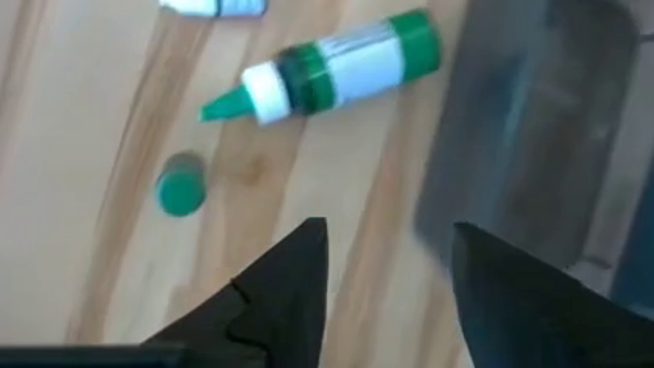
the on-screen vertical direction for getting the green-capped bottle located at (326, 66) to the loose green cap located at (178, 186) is down
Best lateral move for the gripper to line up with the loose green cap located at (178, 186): left.
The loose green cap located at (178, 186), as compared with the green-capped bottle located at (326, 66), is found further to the left in the image.
